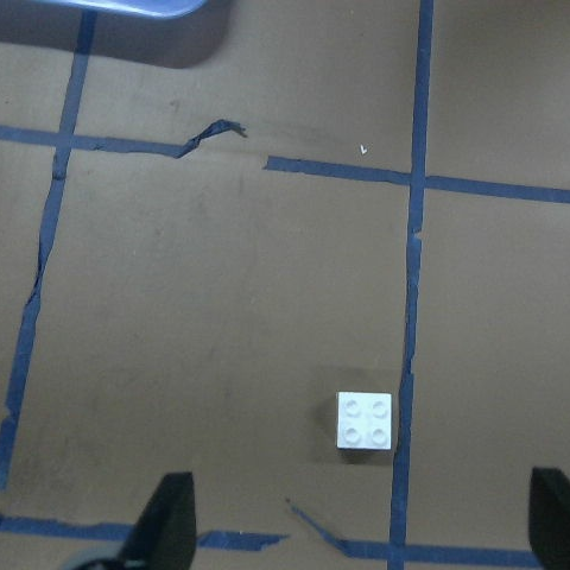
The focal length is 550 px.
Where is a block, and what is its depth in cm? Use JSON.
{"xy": [365, 412], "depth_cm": 32.6}
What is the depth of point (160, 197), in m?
0.36
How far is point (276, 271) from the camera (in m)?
0.36
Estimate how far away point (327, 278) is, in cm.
36.2
